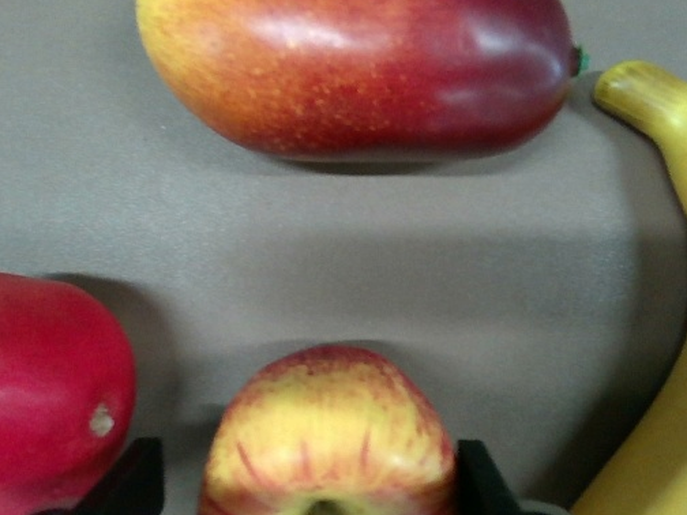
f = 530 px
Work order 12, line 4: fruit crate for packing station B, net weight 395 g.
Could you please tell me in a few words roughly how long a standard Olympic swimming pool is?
About 50 metres.

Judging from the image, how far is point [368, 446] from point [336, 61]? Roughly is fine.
~0.09 m

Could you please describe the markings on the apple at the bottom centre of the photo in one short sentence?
It has red streaks and patches over a yellow skin.

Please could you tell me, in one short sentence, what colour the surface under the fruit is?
The surface is grey.

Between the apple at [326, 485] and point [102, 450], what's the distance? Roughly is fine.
~0.07 m

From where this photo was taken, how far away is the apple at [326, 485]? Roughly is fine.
~0.12 m

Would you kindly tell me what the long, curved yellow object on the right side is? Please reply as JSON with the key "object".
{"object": "banana"}

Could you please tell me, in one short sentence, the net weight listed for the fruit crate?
The net weight listed for the fruit crate is 395 g.

